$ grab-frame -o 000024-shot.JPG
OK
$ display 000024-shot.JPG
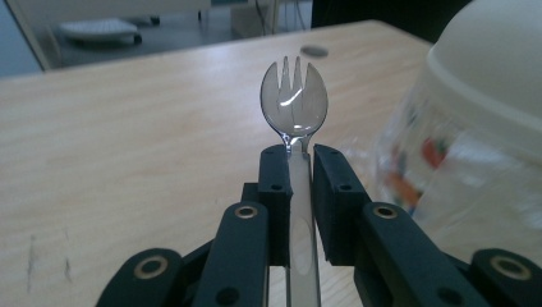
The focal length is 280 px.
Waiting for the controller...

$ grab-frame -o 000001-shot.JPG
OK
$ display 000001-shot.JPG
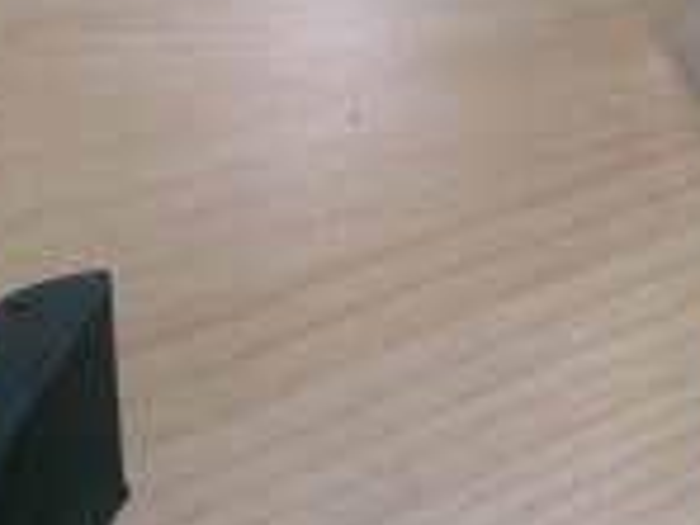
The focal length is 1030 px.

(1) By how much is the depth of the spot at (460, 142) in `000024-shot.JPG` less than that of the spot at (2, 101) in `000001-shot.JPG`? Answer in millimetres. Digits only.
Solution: 99
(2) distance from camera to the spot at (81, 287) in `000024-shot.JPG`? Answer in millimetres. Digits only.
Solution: 180
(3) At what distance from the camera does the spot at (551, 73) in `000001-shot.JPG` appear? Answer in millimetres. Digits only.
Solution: 282
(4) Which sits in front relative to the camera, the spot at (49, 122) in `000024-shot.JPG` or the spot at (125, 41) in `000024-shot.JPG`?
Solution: spot at (49, 122) in `000024-shot.JPG`
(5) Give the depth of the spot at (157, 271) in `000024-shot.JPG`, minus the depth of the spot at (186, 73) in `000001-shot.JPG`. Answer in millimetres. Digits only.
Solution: -207
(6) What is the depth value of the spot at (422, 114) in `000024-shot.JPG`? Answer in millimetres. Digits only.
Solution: 169
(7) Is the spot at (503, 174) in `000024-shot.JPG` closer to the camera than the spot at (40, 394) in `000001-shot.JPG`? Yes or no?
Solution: no
